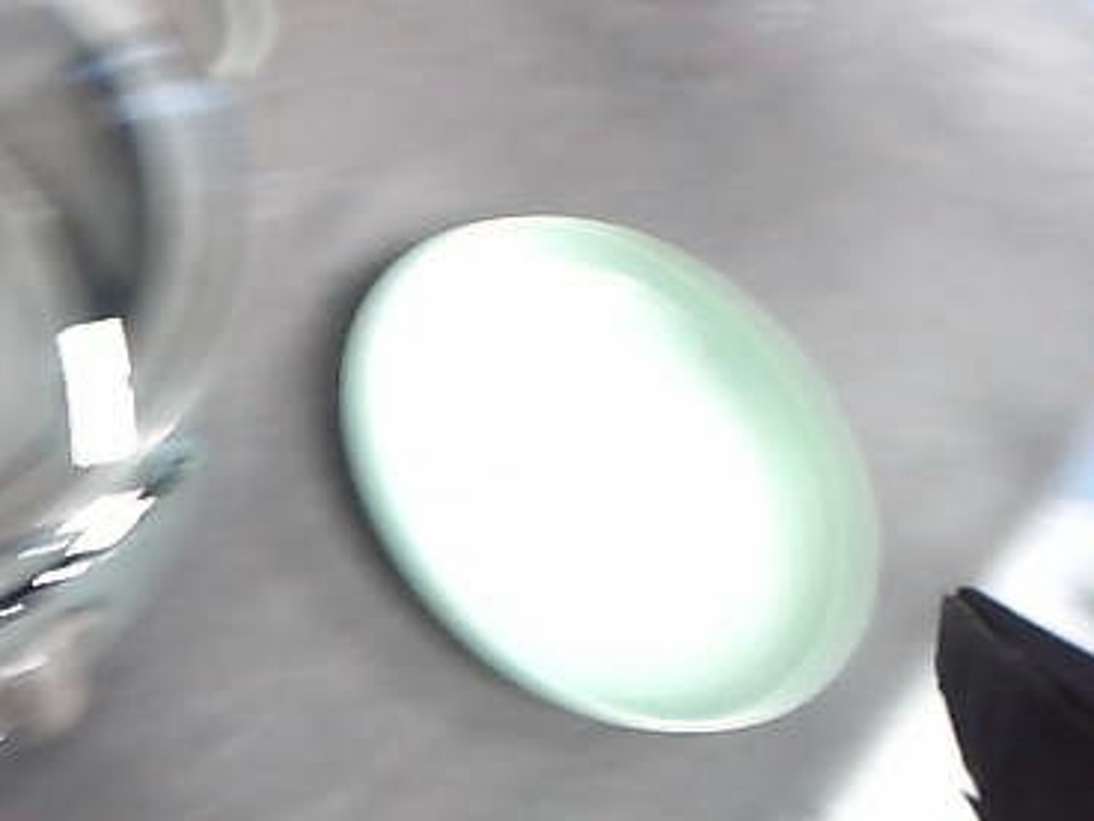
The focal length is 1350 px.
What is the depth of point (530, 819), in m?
0.42
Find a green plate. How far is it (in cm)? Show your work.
Pixel: (610, 474)
Opposite edges: (397, 262), (822, 687)
Apparent span = sqrt((822 - 397)^2 + (687 - 262)^2) = 601 px
Actual span: about 21.7 cm
Depth = focal length * actual span / apparent span = 1350 * 21.7 / 601 = 48.7 cm
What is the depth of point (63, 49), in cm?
37.5
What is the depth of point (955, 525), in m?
0.56
